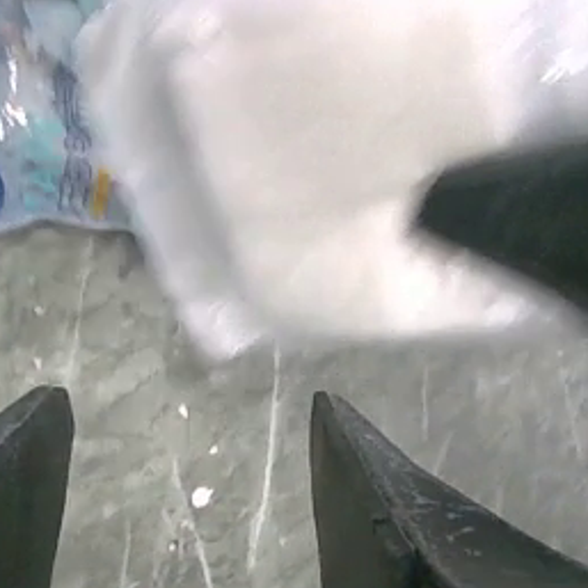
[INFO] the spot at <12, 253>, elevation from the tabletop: 0.000 meters
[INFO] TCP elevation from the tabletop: 0.121 meters
